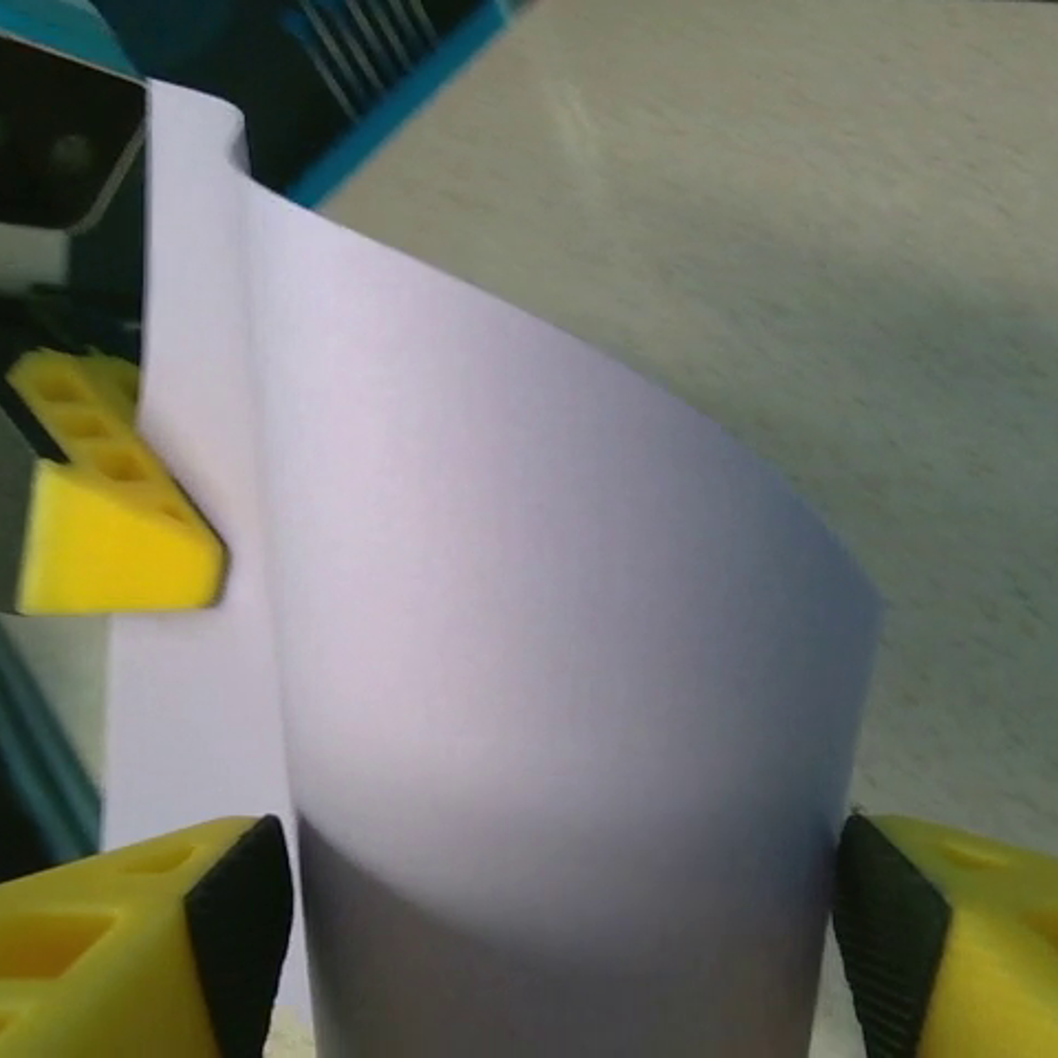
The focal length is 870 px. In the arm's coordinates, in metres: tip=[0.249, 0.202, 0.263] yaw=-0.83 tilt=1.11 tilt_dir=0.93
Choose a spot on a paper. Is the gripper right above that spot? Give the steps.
Paper: pixel (552, 704)
Spot straight below the gripper: (560, 858)
Error right in the picture: about 0.009 m
Error up in the picture: about 0.007 m
Picture right, in the arm's axes = (cos(yaw), sin(yaw)) = (cos(-0.83), sin(-0.83)) = (0.675, -0.738)
Picture up, in the arm's axes = (-sin(yaw), cos(yaw)) = (0.738, 0.675)
Move = error right * picture right + error up * picture up = 0.009 * (0.675, -0.738) + 0.007 * (0.738, 0.675) = (0.011, -0.002) m
Goal = tip + move = (0.249, 0.202) + (0.011, -0.002) = (0.260, 0.200) m
Length of the move = sqrt(0.011^2 + (-0.002)^2) = 0.011 m
Lined up (within 0.02 m)? 0.011 < 0.02, so yes
